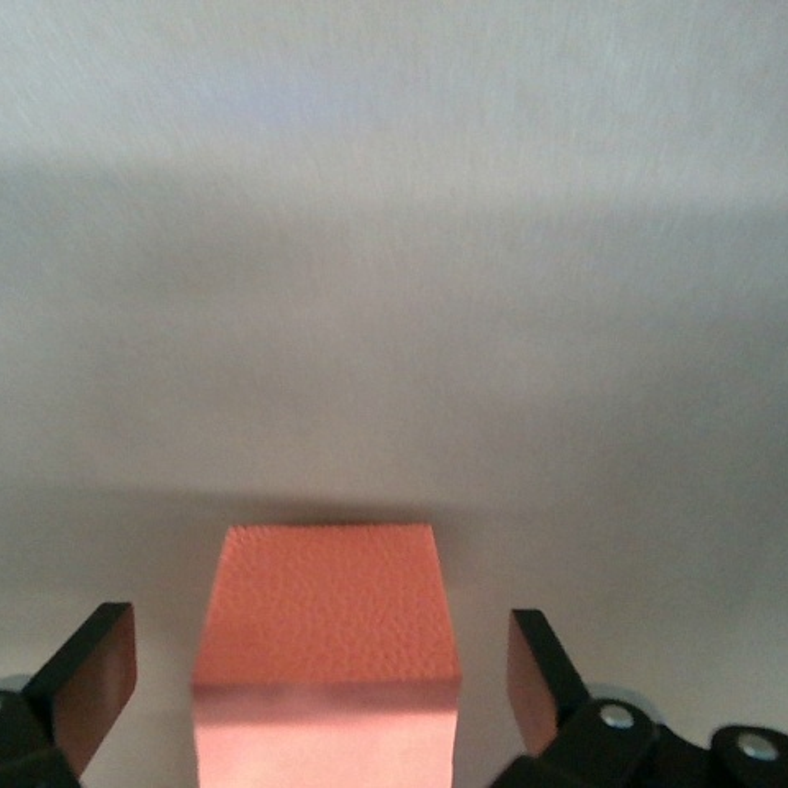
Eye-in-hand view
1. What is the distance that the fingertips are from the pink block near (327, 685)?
It's 3.0 cm.
